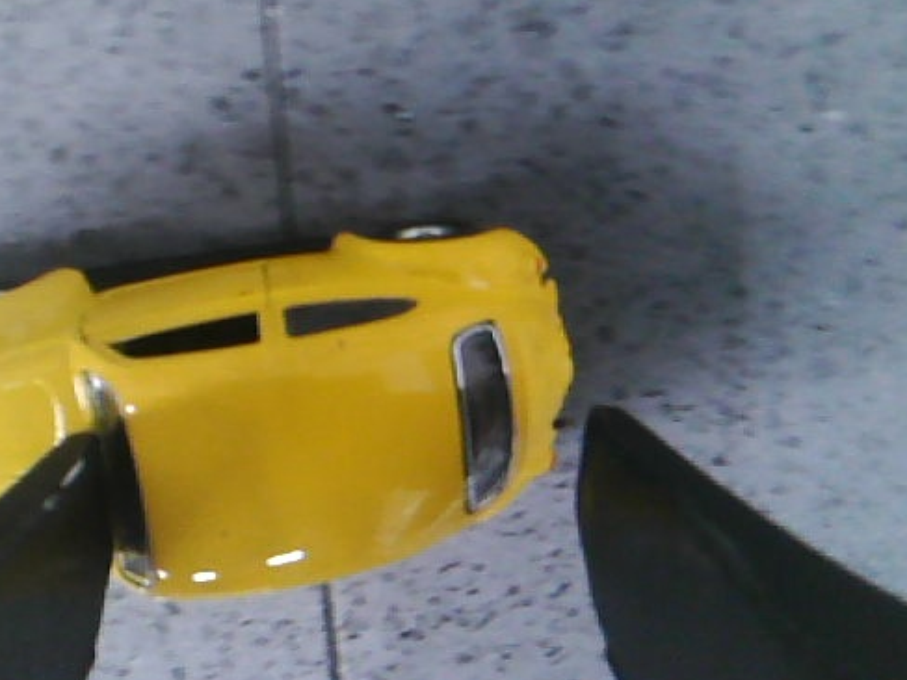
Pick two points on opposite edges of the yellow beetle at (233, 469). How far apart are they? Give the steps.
Actual size ≈ 4.0 cm
Opposite edges: (209, 268), (248, 589)
Apparent size = √((248 - 209)² + (589 - 268)²) = 323 px
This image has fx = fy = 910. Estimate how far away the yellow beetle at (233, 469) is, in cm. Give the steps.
Distance = focal length · actual size / apparent size = 910 · 4.0 / 323 = 11.3 cm
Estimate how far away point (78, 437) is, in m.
0.110
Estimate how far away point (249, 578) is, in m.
0.111
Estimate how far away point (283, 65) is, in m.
0.143
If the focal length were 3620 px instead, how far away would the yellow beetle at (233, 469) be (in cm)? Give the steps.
Distance = focal length · actual size / apparent size = 3620 · 4.0 / 323 = 44.8 cm
